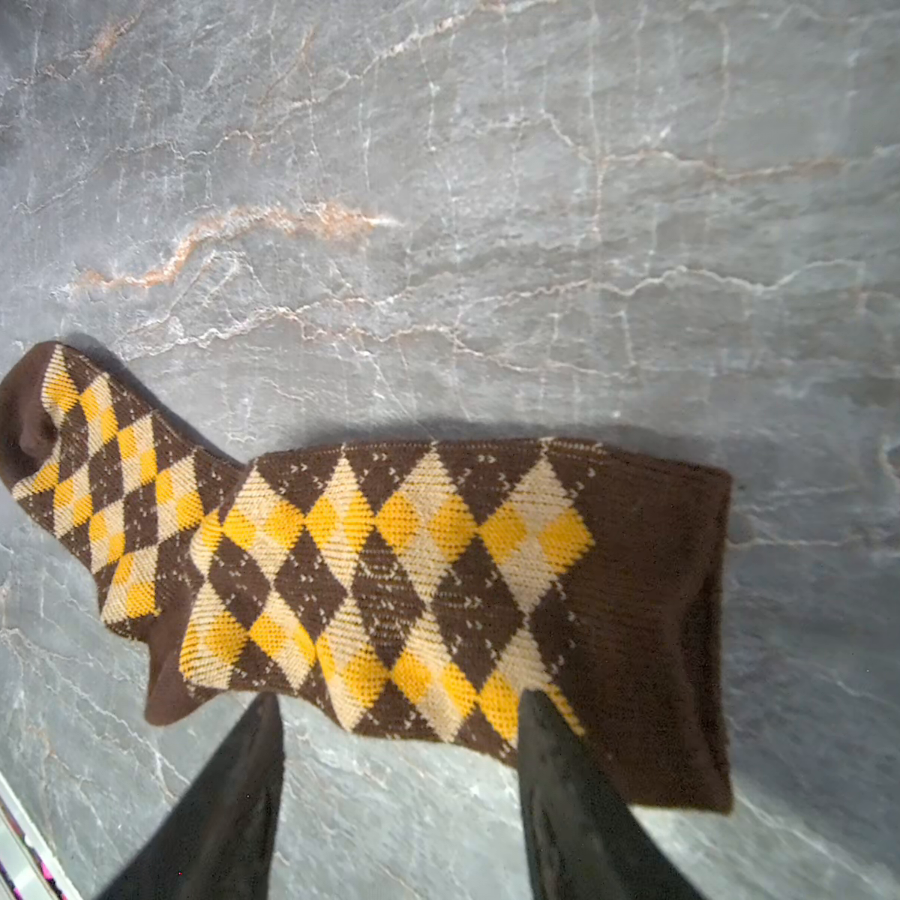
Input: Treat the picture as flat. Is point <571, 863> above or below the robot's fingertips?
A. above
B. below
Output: B.
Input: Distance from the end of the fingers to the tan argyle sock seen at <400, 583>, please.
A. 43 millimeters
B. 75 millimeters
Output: A.
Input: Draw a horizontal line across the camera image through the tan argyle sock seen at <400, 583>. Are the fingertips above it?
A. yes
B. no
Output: B.
